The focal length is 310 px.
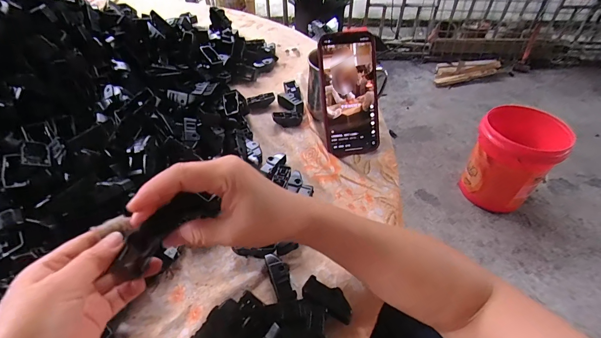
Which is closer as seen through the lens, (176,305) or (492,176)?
(176,305)

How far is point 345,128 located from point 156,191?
0.270 m

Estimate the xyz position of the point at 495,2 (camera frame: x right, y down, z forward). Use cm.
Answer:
(72.9, -62.1, 116.5)

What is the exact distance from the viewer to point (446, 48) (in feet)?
4.601

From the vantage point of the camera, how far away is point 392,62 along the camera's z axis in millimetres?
1576

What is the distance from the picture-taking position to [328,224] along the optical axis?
26.0 cm

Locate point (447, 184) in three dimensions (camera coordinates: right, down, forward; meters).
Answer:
(0.602, 0.062, 1.278)

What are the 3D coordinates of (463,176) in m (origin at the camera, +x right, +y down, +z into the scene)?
(0.613, 0.029, 1.170)

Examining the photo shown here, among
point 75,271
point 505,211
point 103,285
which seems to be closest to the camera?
point 75,271

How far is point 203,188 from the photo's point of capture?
22.0 centimetres

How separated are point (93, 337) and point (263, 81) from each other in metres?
0.445

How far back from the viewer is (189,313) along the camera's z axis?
29.2 cm

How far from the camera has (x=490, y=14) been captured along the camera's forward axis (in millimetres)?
1196

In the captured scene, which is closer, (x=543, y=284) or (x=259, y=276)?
(x=259, y=276)

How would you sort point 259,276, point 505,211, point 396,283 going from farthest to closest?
point 505,211, point 259,276, point 396,283

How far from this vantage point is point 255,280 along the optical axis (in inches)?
12.23

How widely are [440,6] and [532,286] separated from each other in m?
1.159

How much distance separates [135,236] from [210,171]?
71mm

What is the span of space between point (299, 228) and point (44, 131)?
322 millimetres

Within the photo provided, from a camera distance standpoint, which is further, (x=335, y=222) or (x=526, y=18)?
(x=526, y=18)

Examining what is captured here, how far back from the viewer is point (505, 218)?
118.7 cm

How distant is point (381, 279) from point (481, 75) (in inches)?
52.20

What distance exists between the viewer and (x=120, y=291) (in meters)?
0.246
